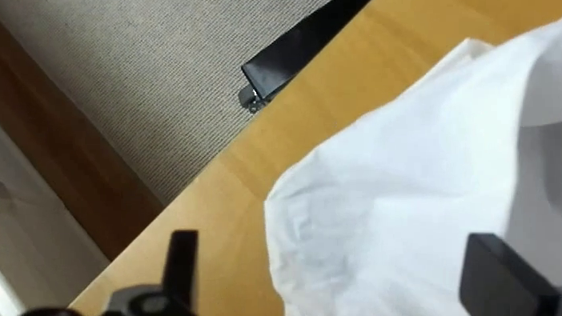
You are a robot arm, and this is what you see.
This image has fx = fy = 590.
Depth estimate for the spot at <250, 56>, please. [inches] Format: JSON Answer: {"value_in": 44.4}
Between the spot at <8, 202> and the spot at <250, 56>, how far is it (inches)? Format: JSON Answer: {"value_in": 20.1}
Report the depth difference of the spot at <8, 202> with respect to the spot at <196, 223>. [inches] Format: JSON Answer: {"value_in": 24.8}
Estimate how far from the lens the spot at <227, 174> is. [inches] Format: JSON Answer: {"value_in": 11.0}
is the camera less than 30 inches away from the spot at <366, 20>
Format: JSON Answer: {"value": true}
